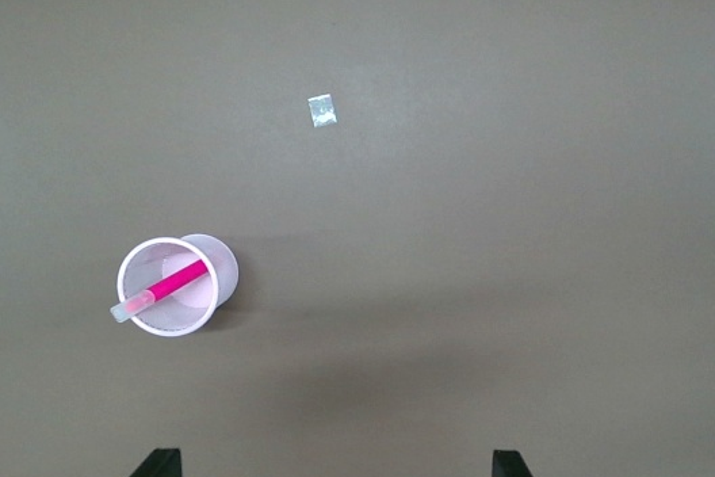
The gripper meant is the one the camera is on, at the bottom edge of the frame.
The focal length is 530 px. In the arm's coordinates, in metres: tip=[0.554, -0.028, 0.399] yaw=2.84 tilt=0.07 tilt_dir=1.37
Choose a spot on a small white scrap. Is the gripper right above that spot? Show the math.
Small white scrap: at (321, 107)
Going straight down, the gripper lands at: (360, 262)
Gap right in the image ≈ -0.037 m
Gap up in the image ≈ 0.161 m
Image right, in the arm's axes = (cos(yaw), sin(yaw)) = (cos(2.84), sin(2.84)) = (-0.955, 0.297)
Image up, in the arm's axes = (-sin(yaw), cos(yaw)) = (-0.297, -0.955)
Move = gap right × image right + gap up × image up = -0.037 × (-0.955, 0.297) + 0.161 × (-0.297, -0.955) = (-0.012, -0.165) m
New position = tip + move = (0.554, -0.028) + (-0.012, -0.165) = (0.542, -0.193) m
Length of the move = √((-0.012)² + (-0.165)²) = 0.165 m
Lined up (within 0.02 m)? 0.165 ≥ 0.02, so no
